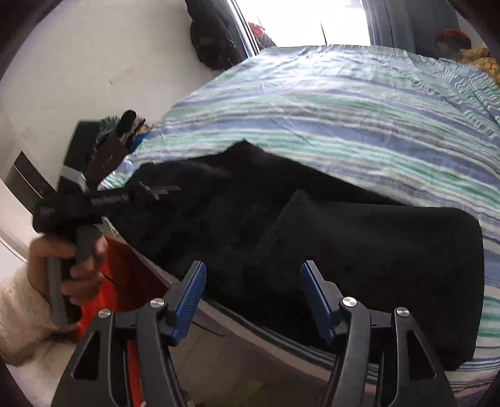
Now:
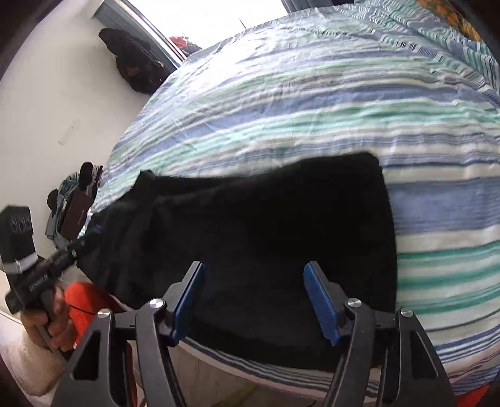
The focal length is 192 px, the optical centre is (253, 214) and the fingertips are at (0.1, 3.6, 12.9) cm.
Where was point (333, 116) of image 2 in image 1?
[441, 175]
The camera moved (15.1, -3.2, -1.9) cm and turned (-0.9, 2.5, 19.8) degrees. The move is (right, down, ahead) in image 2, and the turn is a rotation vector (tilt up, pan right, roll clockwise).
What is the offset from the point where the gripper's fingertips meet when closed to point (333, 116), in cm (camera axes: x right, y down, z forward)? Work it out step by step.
Same point in image 1: (441, 175)
Lens distortion: too large to triangulate
Depth by eye ~ 21.7 cm
Right of the camera ~ 10.8 cm
Down from the camera ~ -13.1 cm
From the fingertips = (right, down, depth) - fingertips = (10.8, -13.1, 21.7) - (0.1, 3.6, 12.9) = (10.7, -16.7, 8.8) cm
Between the fingers? no
